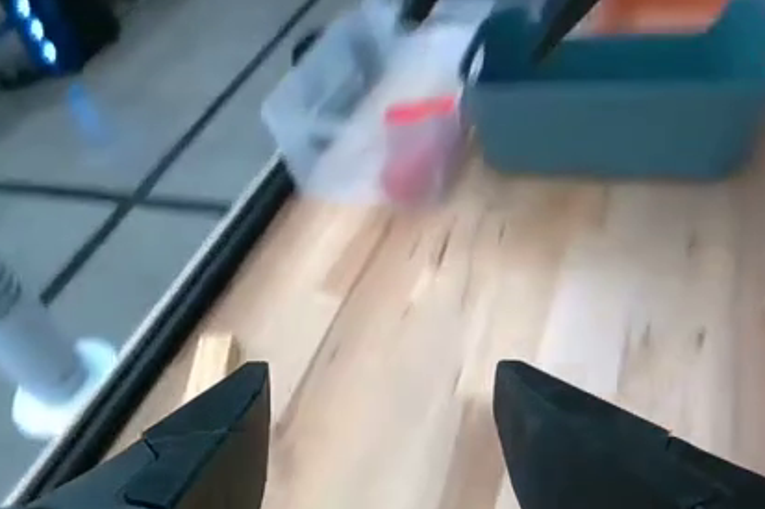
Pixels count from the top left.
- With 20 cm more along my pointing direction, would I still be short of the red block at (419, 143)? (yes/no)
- yes
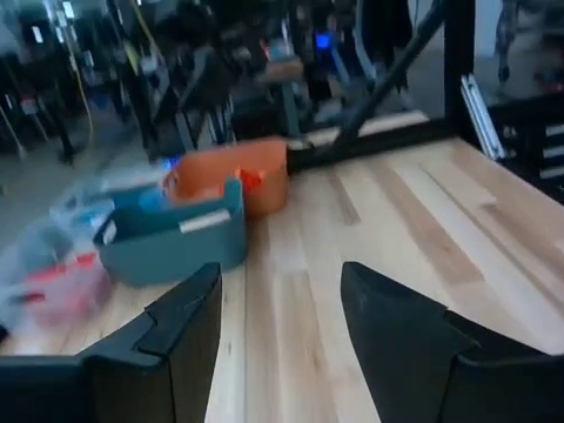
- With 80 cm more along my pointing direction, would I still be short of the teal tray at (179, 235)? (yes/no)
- no
